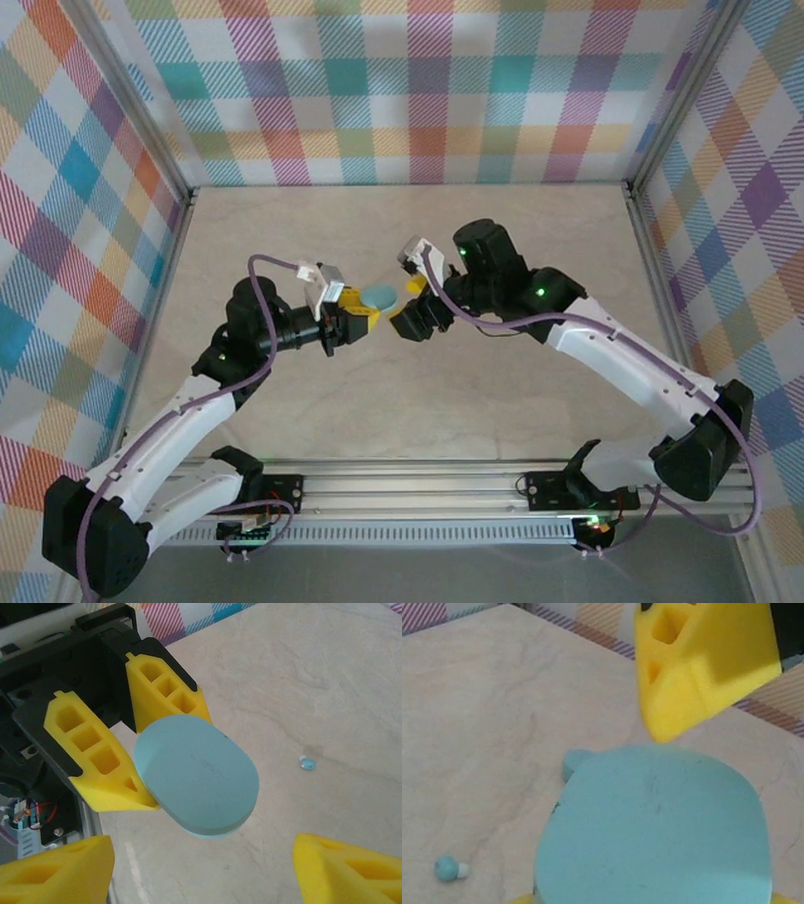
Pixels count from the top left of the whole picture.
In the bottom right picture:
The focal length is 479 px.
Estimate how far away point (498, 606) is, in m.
0.82
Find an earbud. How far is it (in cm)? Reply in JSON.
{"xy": [448, 869], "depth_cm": 37.8}
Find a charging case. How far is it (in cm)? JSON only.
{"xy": [654, 880], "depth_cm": 7.1}
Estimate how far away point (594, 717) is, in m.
0.62
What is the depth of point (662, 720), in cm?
13.5
